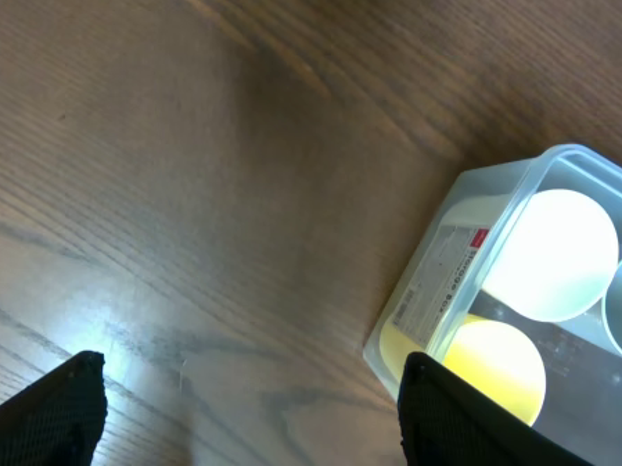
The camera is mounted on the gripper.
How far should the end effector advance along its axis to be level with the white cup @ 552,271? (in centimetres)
14.5 cm along the approach axis.
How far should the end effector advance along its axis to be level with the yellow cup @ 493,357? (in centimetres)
12.4 cm along the approach axis.
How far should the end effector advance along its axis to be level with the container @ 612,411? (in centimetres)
18.5 cm along the approach axis.
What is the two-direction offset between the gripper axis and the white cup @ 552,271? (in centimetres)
In the end effector's frame, pointing the fingers straight at the white cup @ 552,271 calls for a shift of 17.5 cm right and 6.7 cm down.
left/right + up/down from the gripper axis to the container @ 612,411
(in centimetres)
29.8 cm right and 22.8 cm down to line up with the container @ 612,411.
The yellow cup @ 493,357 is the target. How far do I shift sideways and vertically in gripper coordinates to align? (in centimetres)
The alignment correction needed for the yellow cup @ 493,357 in the end effector's frame is 14.3 cm right and 11.2 cm down.
